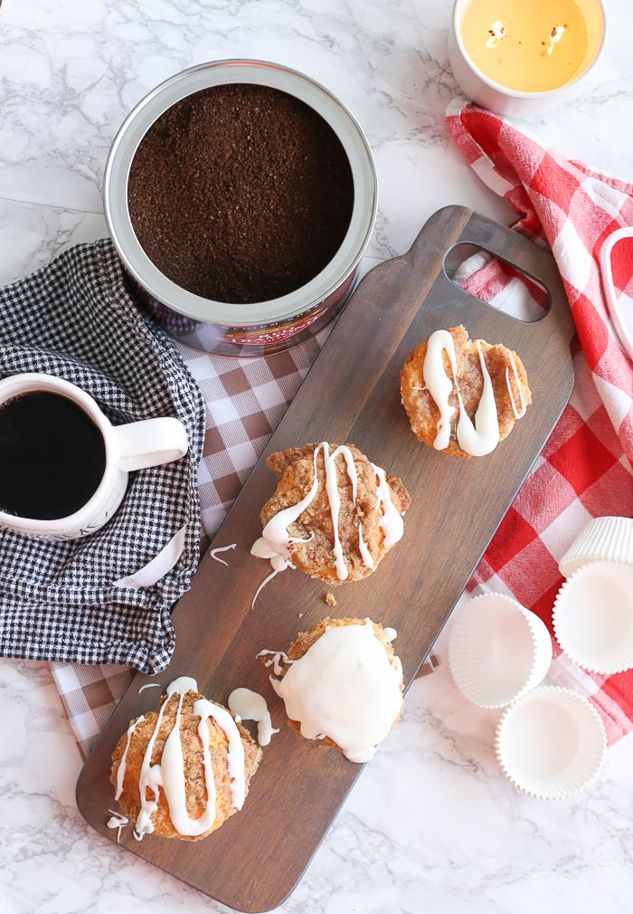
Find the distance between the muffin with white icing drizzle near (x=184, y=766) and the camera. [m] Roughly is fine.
0.63 m

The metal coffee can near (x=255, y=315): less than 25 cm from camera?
no

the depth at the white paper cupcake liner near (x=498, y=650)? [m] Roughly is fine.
0.68 m

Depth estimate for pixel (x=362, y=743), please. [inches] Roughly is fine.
26 in

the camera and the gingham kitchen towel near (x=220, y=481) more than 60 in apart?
no

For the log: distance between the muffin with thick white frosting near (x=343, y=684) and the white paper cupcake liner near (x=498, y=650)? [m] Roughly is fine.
0.10 m

